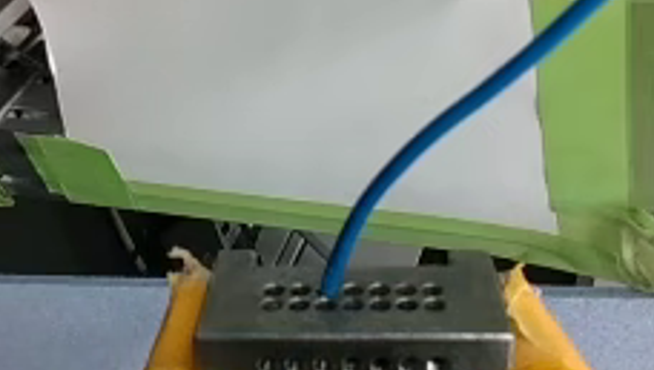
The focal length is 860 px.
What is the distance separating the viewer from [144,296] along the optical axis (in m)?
0.448

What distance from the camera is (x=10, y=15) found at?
1.500 ft

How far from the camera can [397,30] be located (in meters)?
0.323

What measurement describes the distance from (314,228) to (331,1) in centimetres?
14.9

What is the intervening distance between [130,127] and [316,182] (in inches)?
4.19

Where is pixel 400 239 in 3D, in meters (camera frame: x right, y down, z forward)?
(0.036, 0.027, 0.426)

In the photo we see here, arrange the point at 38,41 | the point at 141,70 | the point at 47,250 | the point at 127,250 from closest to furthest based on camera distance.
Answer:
1. the point at 141,70
2. the point at 38,41
3. the point at 47,250
4. the point at 127,250

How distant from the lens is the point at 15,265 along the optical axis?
2.242 feet

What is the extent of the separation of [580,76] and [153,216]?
0.615 meters

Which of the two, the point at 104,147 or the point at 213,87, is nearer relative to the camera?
the point at 213,87

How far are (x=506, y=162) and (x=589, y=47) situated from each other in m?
0.071

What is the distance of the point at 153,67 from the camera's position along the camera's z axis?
1.341ft

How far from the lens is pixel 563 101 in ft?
1.042

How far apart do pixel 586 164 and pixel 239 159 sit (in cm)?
17.0

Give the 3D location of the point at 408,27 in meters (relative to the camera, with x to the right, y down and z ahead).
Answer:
(0.030, -0.059, 0.320)

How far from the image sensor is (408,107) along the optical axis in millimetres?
351

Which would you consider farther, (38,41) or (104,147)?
(38,41)

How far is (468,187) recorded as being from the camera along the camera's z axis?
1.228 ft

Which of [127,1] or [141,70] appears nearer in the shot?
[127,1]

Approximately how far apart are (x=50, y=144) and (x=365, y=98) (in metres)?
0.214

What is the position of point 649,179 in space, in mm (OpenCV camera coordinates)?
(124, -2, 331)

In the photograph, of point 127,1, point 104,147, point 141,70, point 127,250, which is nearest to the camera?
point 127,1

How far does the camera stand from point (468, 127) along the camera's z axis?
0.346 m
